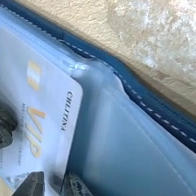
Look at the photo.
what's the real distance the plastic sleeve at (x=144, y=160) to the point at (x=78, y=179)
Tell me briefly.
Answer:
Around 3.0 centimetres.
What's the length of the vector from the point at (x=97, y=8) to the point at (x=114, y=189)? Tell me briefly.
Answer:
Close to 6.4 centimetres.
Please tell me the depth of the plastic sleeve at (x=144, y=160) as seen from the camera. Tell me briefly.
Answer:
The depth is 11.2 centimetres.
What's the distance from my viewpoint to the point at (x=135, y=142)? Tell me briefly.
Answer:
Roughly 11.3 centimetres.
